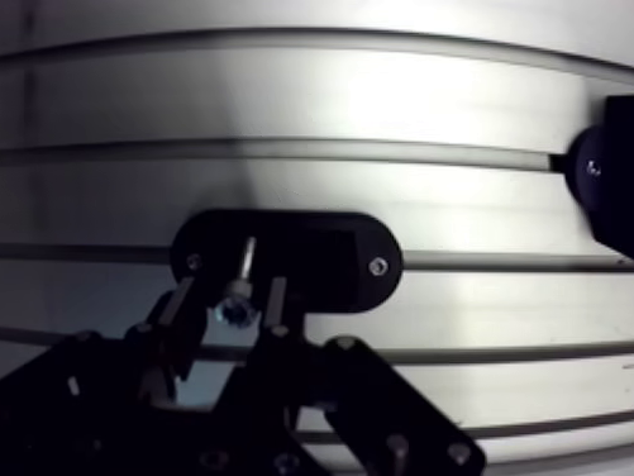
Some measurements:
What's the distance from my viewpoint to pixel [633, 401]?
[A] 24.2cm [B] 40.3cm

[A] 24.2cm

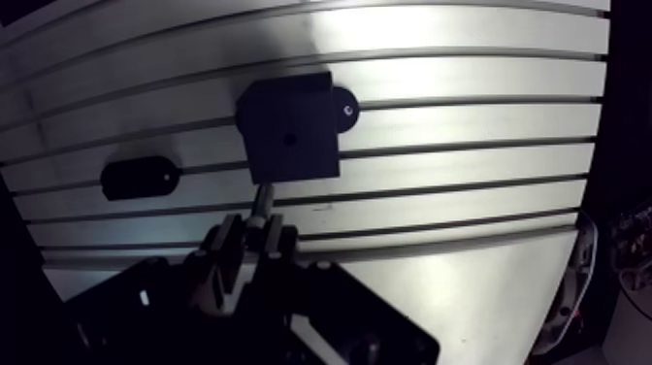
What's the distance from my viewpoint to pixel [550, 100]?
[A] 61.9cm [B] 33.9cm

[B] 33.9cm

